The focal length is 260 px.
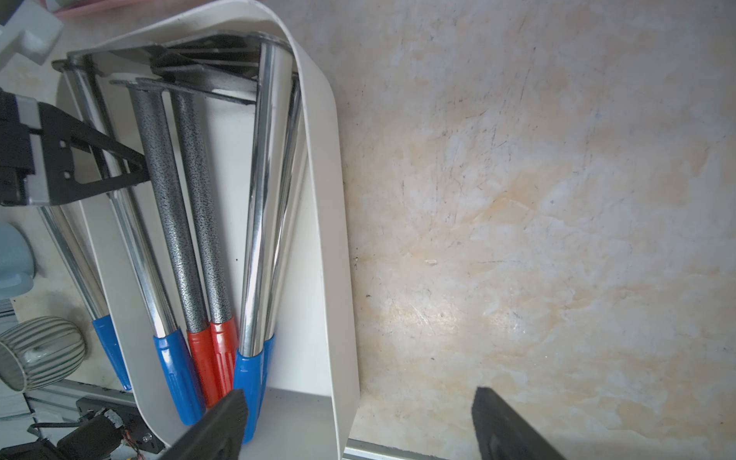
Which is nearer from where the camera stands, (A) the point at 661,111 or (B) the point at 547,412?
(A) the point at 661,111

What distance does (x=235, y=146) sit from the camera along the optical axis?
0.889 feet

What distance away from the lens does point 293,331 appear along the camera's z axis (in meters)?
0.293

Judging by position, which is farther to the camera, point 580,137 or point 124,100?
point 124,100

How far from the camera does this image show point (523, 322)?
22.2cm

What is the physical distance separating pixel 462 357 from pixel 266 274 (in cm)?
19.4

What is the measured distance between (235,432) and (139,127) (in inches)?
9.91

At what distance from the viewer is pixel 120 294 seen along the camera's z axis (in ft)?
0.857

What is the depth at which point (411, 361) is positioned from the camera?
0.260 meters

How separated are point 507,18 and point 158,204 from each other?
321 mm

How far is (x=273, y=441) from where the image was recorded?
0.882 ft

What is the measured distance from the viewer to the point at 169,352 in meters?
0.275

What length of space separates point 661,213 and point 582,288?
66 millimetres

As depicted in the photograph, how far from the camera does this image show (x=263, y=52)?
167mm

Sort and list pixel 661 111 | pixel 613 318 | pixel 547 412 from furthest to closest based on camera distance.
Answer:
pixel 547 412 > pixel 613 318 > pixel 661 111

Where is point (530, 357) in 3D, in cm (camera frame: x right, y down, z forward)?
(14.1, 10.4, 22.5)

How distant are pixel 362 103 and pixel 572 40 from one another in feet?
0.495

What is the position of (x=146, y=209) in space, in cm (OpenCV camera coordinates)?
(-22.3, -1.9, 25.8)

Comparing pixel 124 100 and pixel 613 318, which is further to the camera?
pixel 124 100

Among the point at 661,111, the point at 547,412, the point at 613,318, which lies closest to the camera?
the point at 661,111

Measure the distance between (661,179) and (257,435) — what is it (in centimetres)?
41.3

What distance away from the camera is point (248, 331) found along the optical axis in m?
0.232

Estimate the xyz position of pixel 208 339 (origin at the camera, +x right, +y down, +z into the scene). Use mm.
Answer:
(-183, 117, 288)
